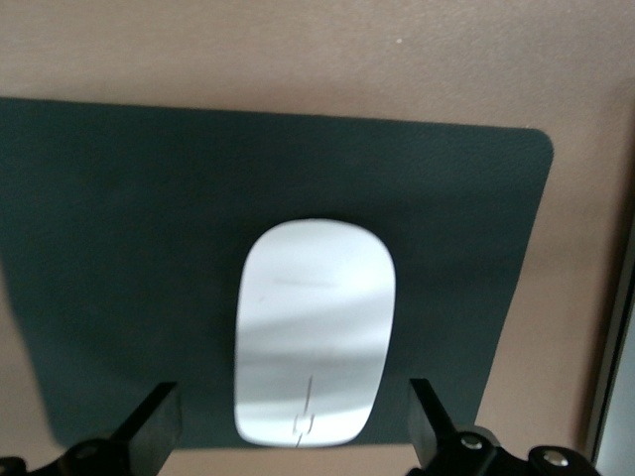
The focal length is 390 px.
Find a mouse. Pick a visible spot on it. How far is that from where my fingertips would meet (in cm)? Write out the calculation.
Where the fingertips would meet: pixel (296, 387), depth ≈ 16.4 cm
Mouse: pixel (315, 333), depth ≈ 14.6 cm
Forward = object depth - fingertip depth = 14.6 - 16.4 = -1.8 cm
Right of the fingertips ≈ 0.8 cm
Down from the fingertips ≈ -2.8 cm
Total distance = √(forward² + right² + down²) = √((-1.8)² + 0.8² + (-2.8)²) = 3.4 cm
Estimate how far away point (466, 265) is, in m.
0.16
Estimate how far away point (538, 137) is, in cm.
14.3
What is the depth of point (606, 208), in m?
0.16
